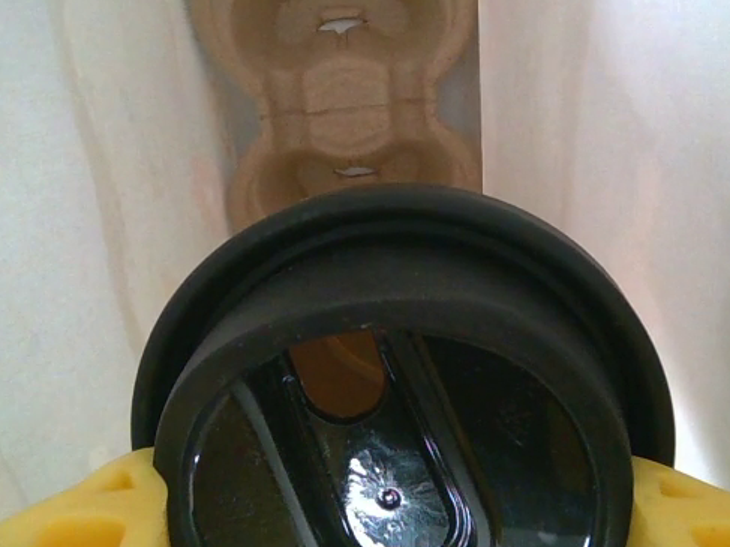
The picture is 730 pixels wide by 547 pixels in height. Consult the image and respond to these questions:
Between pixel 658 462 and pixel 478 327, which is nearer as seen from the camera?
pixel 478 327

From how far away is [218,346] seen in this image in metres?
0.077

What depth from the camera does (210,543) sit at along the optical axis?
85 mm

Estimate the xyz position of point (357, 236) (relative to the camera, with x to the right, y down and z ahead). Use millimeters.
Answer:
(-1, -6, 90)

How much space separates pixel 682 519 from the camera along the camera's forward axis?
70mm

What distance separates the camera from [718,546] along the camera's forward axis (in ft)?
0.206

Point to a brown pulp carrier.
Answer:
(342, 96)

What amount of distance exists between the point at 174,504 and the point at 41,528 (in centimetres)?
1.6

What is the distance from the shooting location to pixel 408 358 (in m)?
0.078

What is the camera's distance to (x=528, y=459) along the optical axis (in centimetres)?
7.9

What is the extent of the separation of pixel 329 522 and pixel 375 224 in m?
0.045

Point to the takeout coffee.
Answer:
(393,424)

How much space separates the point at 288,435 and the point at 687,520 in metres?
0.053

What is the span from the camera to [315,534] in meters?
0.085

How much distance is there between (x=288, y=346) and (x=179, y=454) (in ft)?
0.074

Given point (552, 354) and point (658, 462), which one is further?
point (658, 462)

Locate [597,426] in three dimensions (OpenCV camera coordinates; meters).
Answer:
(0.030, 0.020, 0.075)

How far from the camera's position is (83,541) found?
0.242ft
